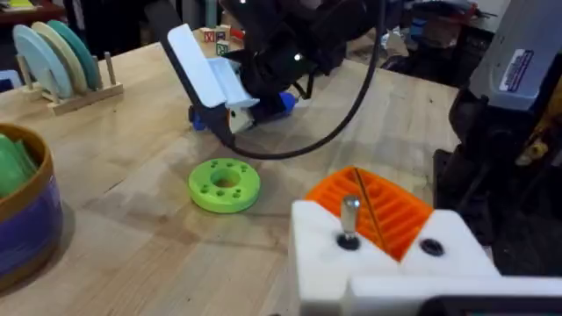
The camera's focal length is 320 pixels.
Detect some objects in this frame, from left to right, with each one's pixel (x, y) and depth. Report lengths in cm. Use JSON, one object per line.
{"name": "purple and brown pot", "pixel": [31, 218], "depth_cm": 25.5}
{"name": "colored plate", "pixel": [39, 57], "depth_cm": 46.5}
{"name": "colored plate", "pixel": [60, 46], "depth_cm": 47.1}
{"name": "colored plate", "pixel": [82, 52], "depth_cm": 49.3}
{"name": "wooden letter block", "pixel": [209, 34], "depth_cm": 87.3}
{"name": "wooden letter block", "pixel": [222, 47], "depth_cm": 80.2}
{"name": "green plastic object", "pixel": [225, 185], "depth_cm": 41.3}

